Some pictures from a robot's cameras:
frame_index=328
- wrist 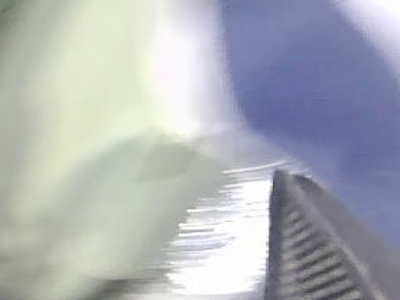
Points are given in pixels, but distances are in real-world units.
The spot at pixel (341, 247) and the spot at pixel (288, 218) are 14 millimetres apart.
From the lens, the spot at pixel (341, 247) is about 96 millimetres away.
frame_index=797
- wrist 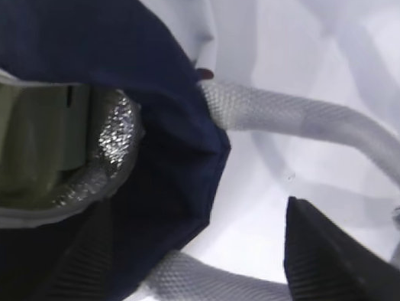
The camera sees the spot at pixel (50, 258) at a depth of 84 millimetres.
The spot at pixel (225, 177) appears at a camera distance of 248 millimetres.
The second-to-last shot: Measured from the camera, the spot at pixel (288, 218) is 109 millimetres away.
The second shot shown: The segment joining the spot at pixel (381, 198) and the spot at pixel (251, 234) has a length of 81 millimetres.
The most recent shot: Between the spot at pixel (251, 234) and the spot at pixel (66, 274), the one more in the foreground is the spot at pixel (66, 274).
